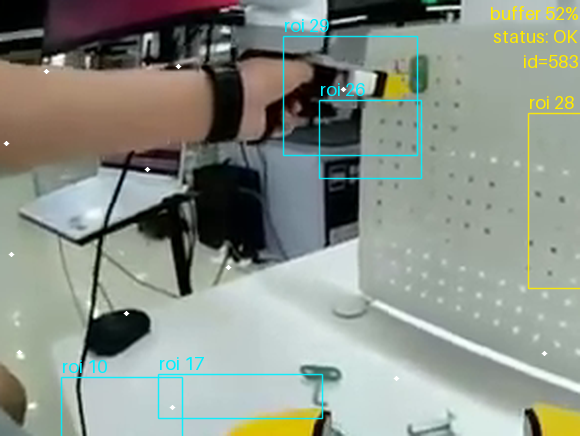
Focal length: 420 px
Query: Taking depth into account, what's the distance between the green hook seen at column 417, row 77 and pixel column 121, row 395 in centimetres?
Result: Approx. 48.4 centimeters.
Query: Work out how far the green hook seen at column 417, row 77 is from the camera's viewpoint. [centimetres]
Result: Approx. 43.6 centimeters.
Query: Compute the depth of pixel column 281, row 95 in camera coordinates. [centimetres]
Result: Approx. 32.7 centimeters.
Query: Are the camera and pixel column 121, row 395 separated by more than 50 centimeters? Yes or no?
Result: No.
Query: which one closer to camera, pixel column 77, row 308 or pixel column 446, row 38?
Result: Pixel column 446, row 38.
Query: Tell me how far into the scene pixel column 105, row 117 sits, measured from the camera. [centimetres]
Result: Approx. 26.0 centimeters.
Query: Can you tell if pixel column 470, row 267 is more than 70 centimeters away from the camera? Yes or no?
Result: No.
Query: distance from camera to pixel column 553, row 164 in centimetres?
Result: Approx. 32.6 centimeters.
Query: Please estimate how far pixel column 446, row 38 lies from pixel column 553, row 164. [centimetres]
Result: Approx. 17.9 centimeters.
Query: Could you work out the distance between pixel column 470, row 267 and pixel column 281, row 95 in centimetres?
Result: Approx. 27.6 centimeters.
